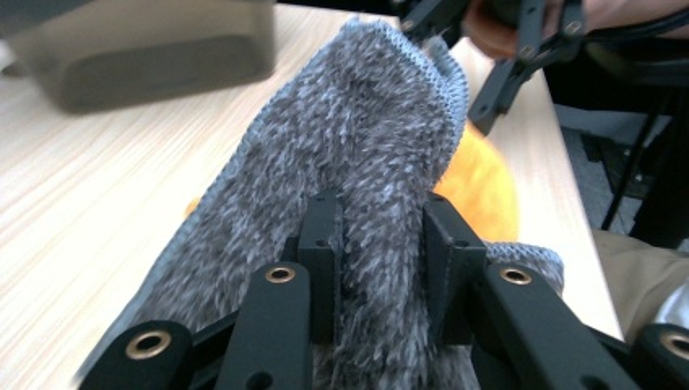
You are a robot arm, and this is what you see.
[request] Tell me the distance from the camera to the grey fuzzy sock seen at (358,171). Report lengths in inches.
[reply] Approximately 4.5 in
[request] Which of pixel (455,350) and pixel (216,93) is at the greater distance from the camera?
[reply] Pixel (216,93)
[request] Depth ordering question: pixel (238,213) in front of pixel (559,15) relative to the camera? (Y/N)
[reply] Y
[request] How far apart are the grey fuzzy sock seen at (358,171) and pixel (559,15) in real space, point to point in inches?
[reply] Approximately 6.1 in
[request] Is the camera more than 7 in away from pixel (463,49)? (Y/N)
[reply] Y
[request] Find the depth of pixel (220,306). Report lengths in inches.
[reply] Approximately 3.8 in
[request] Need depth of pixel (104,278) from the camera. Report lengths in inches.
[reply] Approximately 7.7 in
